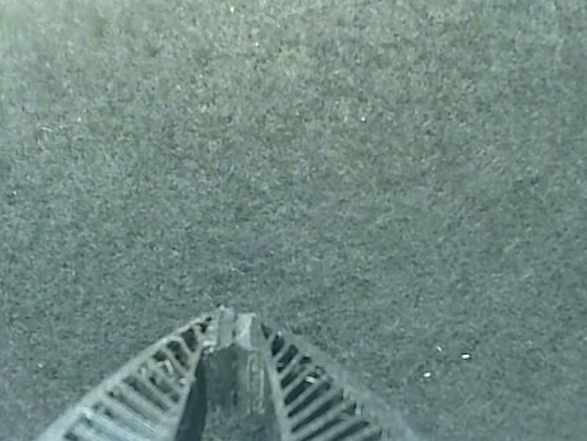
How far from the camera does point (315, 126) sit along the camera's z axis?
0.154 metres

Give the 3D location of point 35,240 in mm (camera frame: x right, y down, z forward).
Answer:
(-69, 5, 160)

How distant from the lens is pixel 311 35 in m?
0.157

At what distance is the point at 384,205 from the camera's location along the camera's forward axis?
0.488 feet

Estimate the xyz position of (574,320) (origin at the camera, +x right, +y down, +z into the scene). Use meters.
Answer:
(0.062, 0.022, 0.139)

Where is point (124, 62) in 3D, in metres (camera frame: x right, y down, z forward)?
(-0.046, -0.043, 0.164)

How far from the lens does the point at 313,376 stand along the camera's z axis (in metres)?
0.111

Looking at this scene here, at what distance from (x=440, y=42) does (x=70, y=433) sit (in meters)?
0.120

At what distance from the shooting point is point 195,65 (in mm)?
160

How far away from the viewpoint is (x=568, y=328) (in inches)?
5.48

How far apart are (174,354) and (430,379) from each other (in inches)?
2.36

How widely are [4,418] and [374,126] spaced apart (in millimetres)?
121

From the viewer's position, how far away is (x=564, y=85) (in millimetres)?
147

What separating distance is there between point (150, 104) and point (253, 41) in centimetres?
3.2

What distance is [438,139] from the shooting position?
5.87 inches

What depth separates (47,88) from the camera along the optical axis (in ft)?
0.544

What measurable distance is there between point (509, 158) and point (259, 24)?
0.071m

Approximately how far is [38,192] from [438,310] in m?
0.108
